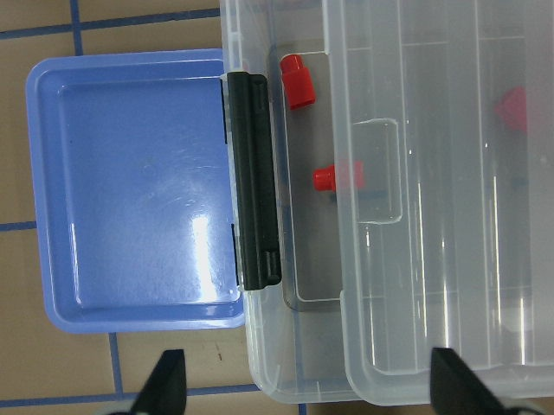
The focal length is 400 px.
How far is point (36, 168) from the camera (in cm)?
49.0
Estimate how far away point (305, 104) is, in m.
0.475
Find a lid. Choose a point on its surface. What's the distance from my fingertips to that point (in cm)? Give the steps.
Where the fingertips would meet: at (310, 352), depth ~ 16.0 cm
Lid: at (130, 162), depth ~ 50.5 cm
Forward = object depth - fingertip depth = 50.5 - 16.0 = 34.5 cm
Right of the fingertips ~ -20.1 cm
Down from the fingertips ~ -11.5 cm
Straight-line distance = sqrt(forward**2 + right**2 + down**2) = sqrt(34.5**2 + (-20.1)**2 + (-11.5)**2) = 41.6 cm
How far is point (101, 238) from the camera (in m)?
0.512
